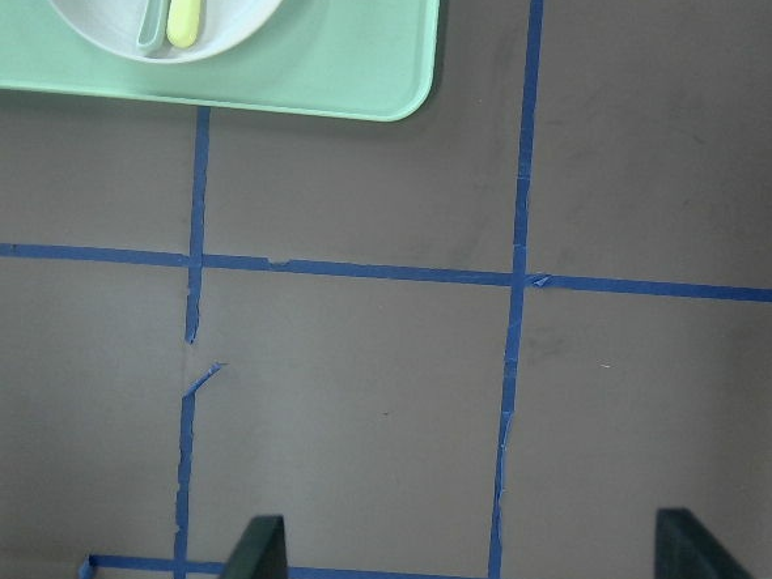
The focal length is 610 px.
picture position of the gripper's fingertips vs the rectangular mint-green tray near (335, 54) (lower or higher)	lower
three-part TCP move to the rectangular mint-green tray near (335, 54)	left: 8 centimetres, up: 21 centimetres, forward: 31 centimetres
